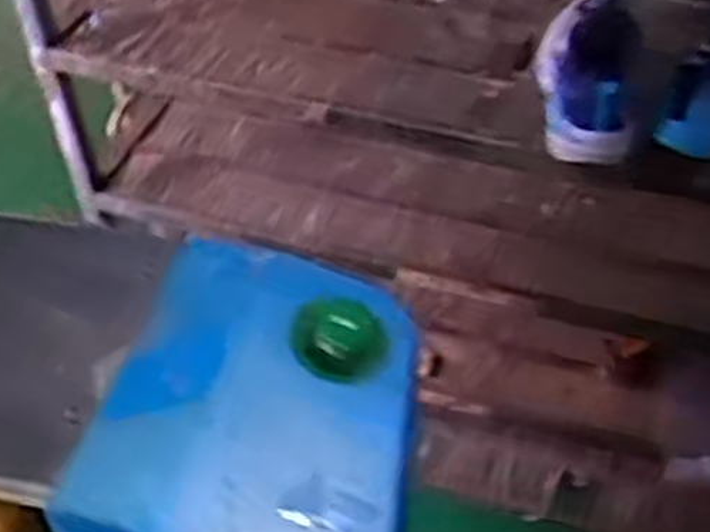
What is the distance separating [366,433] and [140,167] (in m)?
0.830

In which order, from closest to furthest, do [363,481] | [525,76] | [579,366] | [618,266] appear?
[363,481], [525,76], [618,266], [579,366]

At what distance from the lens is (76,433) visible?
576 mm

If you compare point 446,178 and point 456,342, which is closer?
point 446,178

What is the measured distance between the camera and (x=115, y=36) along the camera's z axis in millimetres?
1187

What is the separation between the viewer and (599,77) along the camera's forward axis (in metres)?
0.948

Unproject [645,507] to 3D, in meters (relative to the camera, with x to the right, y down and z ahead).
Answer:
(0.389, 0.323, 1.450)

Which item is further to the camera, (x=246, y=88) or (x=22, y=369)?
(x=246, y=88)

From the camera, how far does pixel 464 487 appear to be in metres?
1.477

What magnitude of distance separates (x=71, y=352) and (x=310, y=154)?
736mm

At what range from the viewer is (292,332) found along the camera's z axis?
24.60 inches

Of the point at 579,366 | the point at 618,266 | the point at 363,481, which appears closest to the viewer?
the point at 363,481

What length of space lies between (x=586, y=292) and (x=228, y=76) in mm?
456

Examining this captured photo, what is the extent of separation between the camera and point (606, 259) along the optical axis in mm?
1228

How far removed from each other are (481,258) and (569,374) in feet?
0.667

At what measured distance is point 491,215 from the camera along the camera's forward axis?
1.266m

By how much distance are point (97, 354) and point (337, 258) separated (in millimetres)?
712

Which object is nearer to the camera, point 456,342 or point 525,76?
point 525,76

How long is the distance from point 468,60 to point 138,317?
67.3 cm

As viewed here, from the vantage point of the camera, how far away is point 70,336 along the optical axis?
2.050 feet

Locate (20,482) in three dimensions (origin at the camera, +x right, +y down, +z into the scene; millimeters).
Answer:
(-167, 109, 553)

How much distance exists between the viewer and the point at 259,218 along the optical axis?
4.263 ft

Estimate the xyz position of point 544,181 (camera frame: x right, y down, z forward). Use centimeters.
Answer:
(21.7, -9.7, 124.7)
